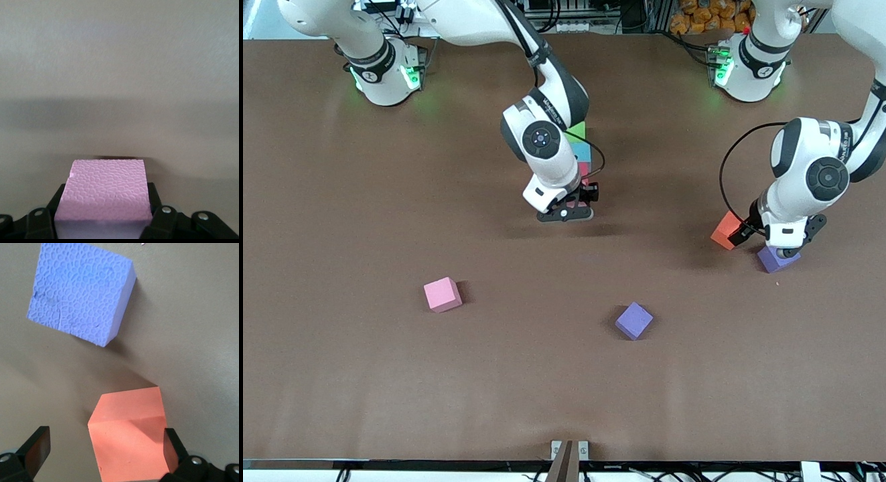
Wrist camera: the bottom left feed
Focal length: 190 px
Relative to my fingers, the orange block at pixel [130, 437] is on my right.
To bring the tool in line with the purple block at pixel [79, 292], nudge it left.
